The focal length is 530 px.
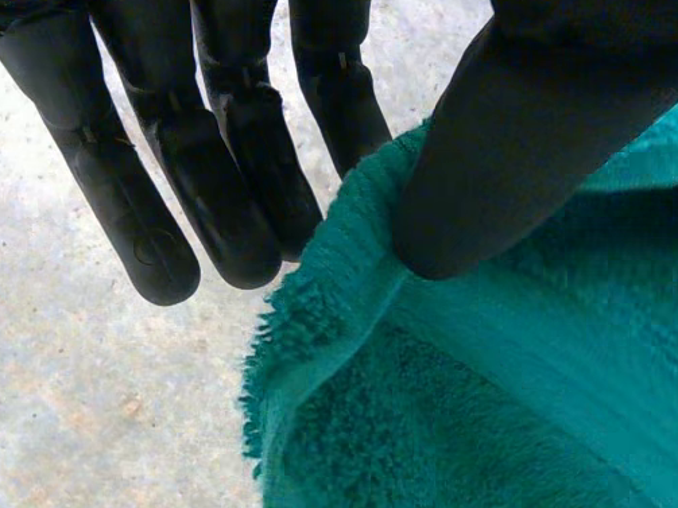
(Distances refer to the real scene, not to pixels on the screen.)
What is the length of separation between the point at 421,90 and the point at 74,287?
586 millimetres

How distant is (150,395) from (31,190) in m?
0.309

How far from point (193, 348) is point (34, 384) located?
19.5 centimetres

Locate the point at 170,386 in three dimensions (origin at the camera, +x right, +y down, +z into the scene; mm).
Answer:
(-214, 168, 653)

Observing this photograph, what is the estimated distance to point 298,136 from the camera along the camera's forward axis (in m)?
0.782

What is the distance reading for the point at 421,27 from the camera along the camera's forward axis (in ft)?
2.892

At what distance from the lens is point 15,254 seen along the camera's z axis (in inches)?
25.38

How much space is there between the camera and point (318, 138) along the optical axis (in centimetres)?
78.9

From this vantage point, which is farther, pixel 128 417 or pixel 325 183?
pixel 325 183

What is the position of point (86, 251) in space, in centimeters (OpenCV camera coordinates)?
(-32.7, -0.4, 66.8)

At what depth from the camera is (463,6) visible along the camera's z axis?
912 millimetres

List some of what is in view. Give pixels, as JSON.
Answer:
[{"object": "towel", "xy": [508, 442]}]

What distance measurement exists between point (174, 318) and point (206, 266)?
81 mm

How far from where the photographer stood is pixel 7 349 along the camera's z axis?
61.6 centimetres

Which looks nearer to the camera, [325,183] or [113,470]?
[113,470]

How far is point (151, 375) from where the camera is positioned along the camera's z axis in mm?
650

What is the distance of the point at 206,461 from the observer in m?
0.642
